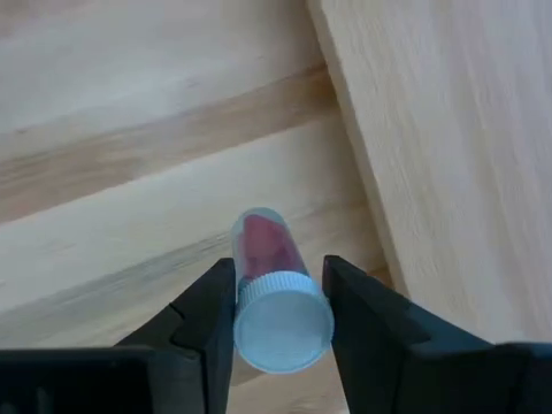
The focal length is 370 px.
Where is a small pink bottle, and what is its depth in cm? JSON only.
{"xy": [270, 292], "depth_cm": 8.5}
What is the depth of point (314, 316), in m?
0.087
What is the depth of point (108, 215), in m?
0.200
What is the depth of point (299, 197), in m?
0.217
